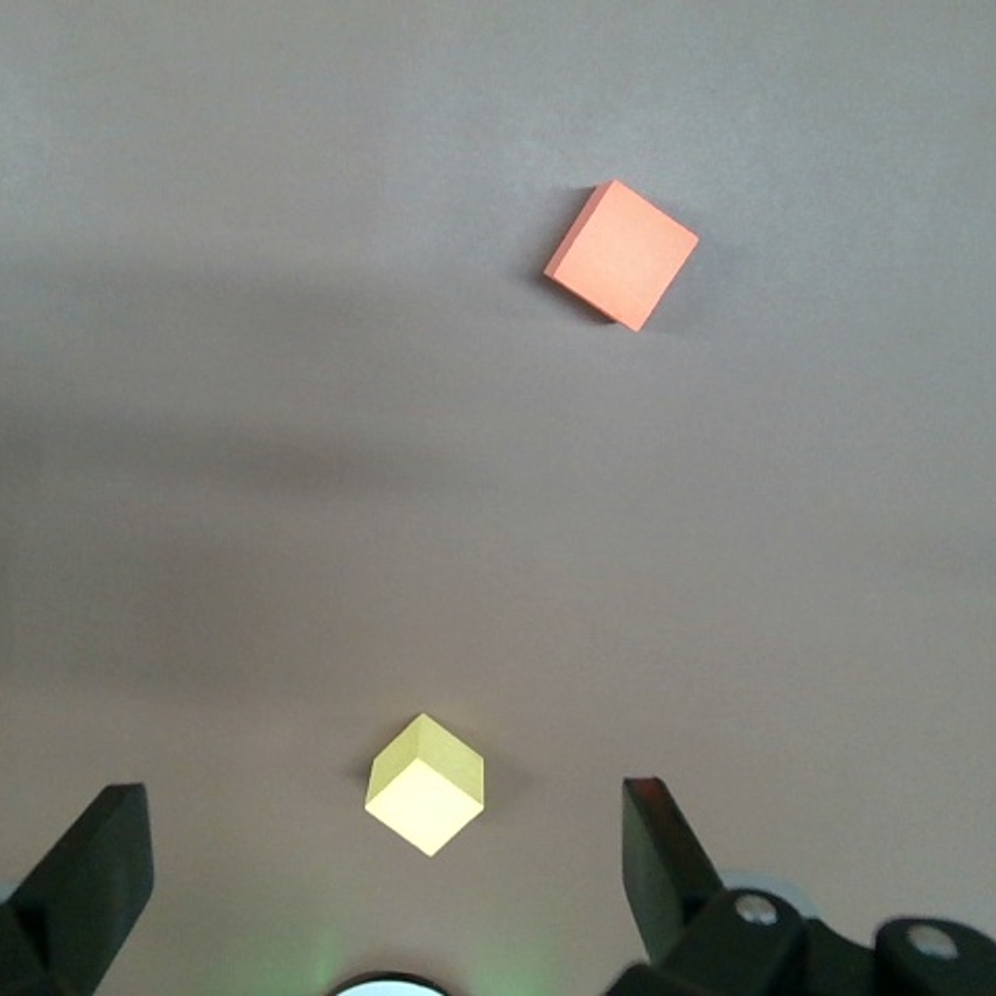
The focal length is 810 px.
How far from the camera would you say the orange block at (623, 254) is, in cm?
45.1 cm.
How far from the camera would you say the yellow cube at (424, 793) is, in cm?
56.7 cm.
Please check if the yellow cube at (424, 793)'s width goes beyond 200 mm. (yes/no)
No.
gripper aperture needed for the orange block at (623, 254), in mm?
64 mm.
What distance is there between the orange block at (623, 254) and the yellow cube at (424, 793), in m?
0.383 m.
